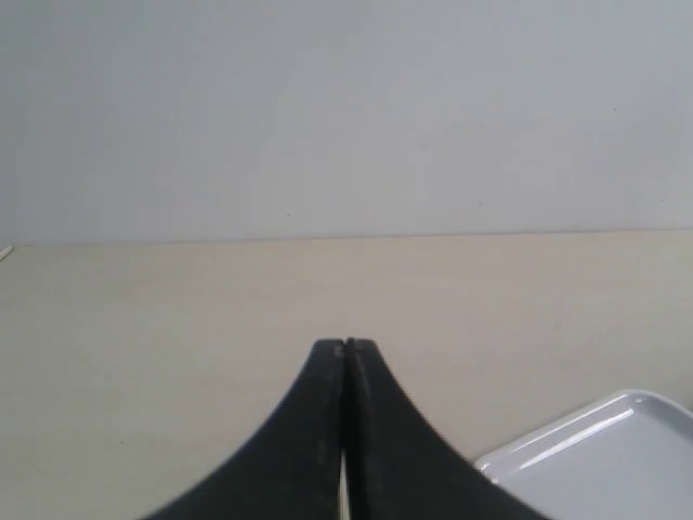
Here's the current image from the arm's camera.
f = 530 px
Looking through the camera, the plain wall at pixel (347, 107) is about 61 cm away.
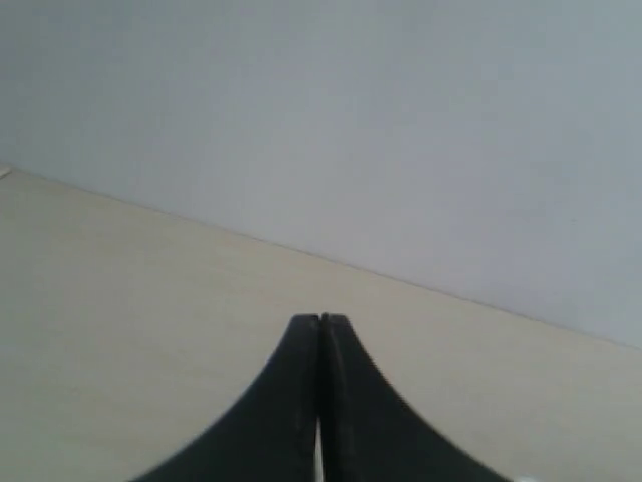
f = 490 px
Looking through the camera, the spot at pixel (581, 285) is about 70 cm away.
